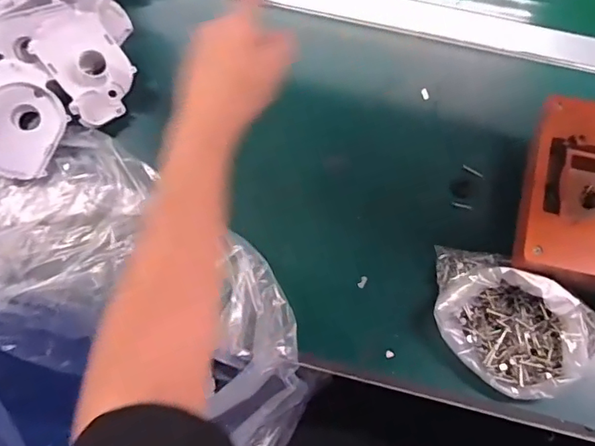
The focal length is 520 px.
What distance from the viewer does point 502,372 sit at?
1.285 feet

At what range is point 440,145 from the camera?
0.48 m

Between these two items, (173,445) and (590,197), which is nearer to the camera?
(173,445)

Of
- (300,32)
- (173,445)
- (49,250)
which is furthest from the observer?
(300,32)

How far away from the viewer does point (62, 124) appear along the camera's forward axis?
52.6 cm

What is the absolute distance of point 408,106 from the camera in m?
0.51

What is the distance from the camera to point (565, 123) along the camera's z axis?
40.2cm

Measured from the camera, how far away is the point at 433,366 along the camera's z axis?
1.391 ft

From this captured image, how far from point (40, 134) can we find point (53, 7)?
0.393 ft

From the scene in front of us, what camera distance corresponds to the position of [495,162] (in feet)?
1.53

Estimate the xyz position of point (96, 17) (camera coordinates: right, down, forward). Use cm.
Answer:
(-18.6, -19.4, 53.0)

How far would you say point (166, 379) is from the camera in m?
0.39

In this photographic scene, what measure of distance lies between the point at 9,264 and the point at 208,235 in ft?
0.71

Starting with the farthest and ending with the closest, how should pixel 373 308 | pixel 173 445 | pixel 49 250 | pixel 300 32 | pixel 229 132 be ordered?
pixel 300 32 > pixel 49 250 > pixel 373 308 > pixel 229 132 > pixel 173 445

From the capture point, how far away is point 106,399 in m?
0.36

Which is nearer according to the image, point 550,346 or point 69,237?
point 550,346

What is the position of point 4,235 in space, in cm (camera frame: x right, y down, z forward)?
(-25.4, 1.2, 50.2)

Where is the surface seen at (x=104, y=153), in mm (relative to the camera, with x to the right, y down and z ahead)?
(-174, -63, 511)

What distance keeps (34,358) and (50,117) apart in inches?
9.33

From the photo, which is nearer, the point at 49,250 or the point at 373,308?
the point at 373,308

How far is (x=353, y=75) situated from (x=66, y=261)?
31.8 cm

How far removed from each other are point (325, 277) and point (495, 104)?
23.7 cm

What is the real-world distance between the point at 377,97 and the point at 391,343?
240mm
